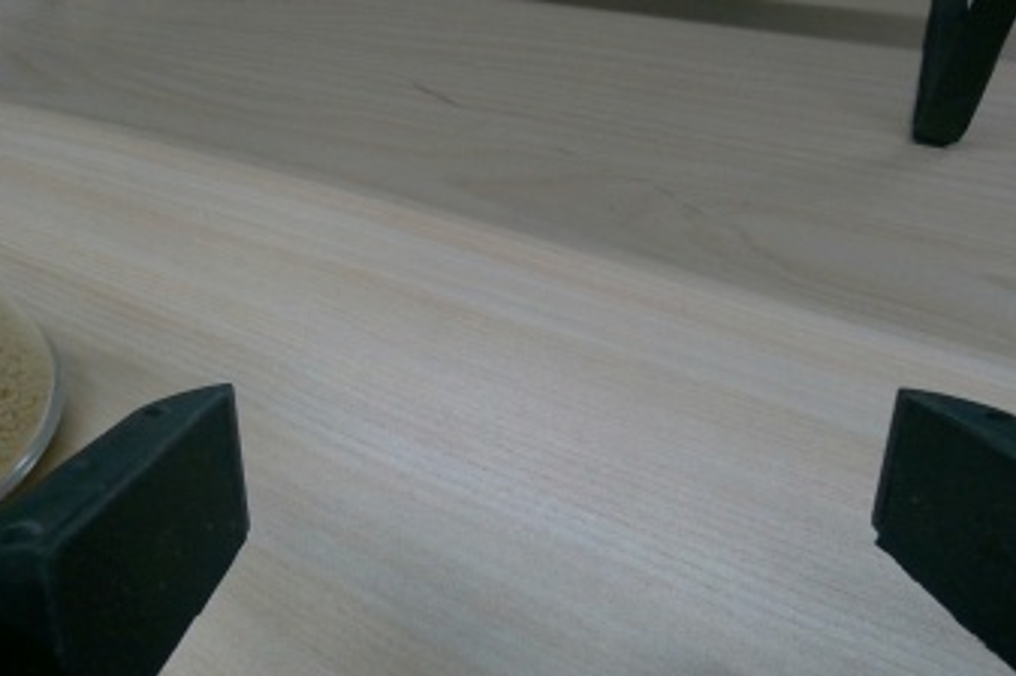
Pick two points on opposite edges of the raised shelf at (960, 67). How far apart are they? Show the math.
Physical span ≈ 2.7 cm
Edges: (923, 51), (987, 79)
Span in the image = √((987 - 923)² + (79 - 51)²) = 70 px
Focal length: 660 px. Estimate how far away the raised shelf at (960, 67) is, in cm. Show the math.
Distance = focal length · physical span / span in the image = 660 · 2.7 / 70 = 25.5 cm
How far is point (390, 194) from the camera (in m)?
0.284
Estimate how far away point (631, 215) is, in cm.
26.4
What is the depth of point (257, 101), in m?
0.357
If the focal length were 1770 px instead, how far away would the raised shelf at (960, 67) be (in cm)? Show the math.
Distance = focal length · physical span / span in the image = 1770 · 2.7 / 70 = 68.3 cm
